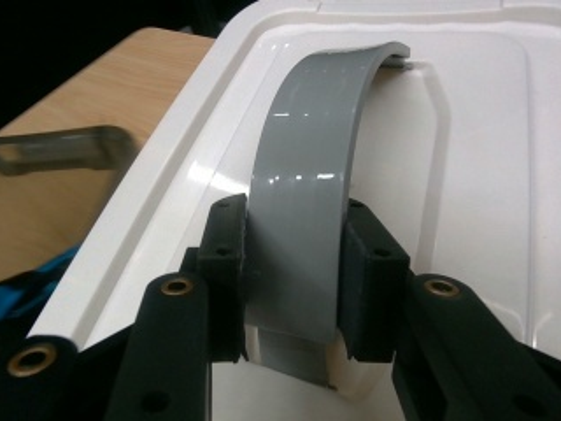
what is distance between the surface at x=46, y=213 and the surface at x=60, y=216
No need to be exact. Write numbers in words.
Two centimetres.
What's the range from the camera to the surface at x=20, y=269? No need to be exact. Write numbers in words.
Thirty-three centimetres.
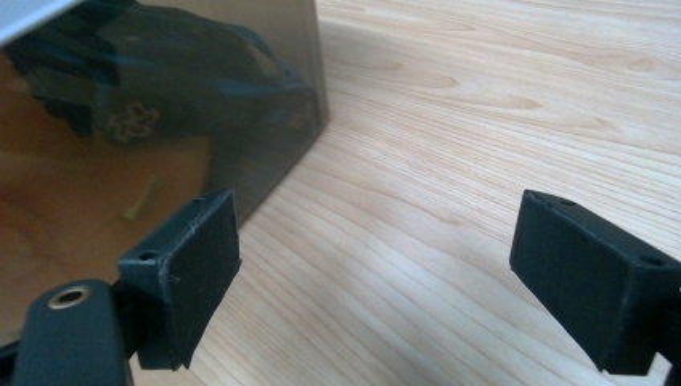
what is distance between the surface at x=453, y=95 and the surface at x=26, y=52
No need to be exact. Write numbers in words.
Twenty centimetres.
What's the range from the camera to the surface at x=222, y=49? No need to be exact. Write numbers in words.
Fourteen centimetres.
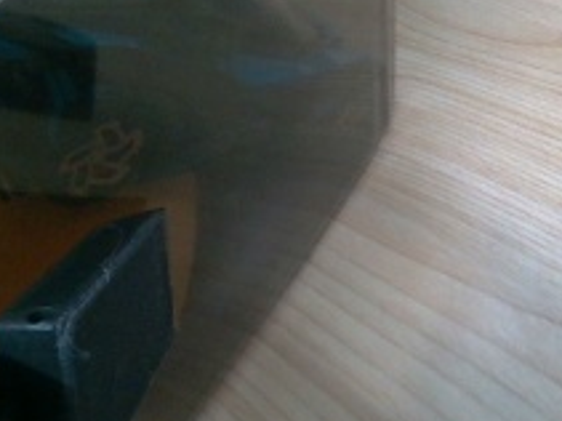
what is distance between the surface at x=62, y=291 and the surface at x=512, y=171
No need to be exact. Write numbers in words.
Fourteen centimetres.
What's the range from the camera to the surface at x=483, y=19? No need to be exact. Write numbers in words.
Twenty-two centimetres.
